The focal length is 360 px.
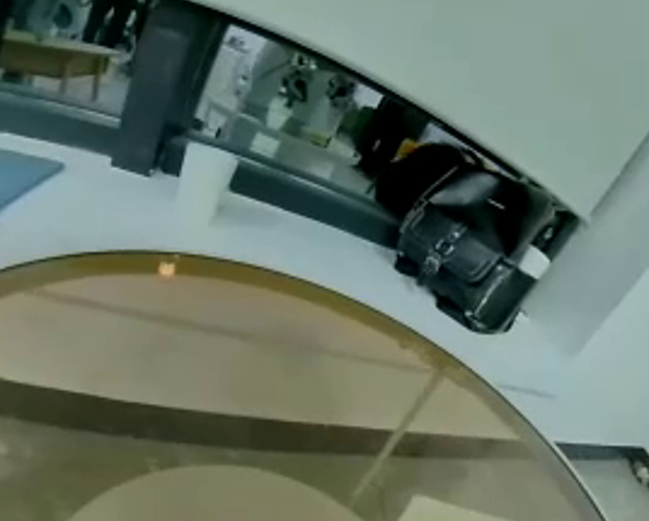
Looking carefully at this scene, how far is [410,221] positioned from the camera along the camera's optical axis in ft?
2.321

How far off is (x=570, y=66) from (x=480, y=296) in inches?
18.78

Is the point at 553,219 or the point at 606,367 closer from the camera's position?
the point at 553,219

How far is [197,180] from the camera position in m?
0.589

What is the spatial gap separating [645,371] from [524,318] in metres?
0.440

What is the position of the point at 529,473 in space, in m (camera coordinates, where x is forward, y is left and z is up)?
(0.285, -0.197, -0.213)

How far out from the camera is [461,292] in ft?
2.066

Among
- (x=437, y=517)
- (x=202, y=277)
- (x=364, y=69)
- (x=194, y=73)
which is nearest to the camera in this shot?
(x=437, y=517)

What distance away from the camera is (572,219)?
2.577ft

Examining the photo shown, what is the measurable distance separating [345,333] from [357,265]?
0.295 m

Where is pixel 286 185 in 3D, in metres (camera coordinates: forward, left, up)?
(0.794, 0.077, 0.150)

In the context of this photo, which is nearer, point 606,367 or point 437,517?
point 437,517

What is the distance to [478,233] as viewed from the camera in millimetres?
639

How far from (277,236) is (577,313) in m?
0.663

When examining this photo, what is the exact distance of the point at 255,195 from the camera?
78.5 centimetres

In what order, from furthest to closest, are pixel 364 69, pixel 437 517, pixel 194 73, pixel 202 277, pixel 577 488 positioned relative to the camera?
pixel 194 73, pixel 364 69, pixel 202 277, pixel 577 488, pixel 437 517

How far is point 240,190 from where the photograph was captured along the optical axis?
77.9cm

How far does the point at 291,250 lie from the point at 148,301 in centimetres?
31.0

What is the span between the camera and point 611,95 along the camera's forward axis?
600 millimetres

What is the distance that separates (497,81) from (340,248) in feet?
1.367

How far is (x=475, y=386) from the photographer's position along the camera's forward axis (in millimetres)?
363

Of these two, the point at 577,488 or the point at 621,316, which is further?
the point at 621,316

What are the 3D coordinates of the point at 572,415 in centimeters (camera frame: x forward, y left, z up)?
(78.7, -67.3, -41.3)
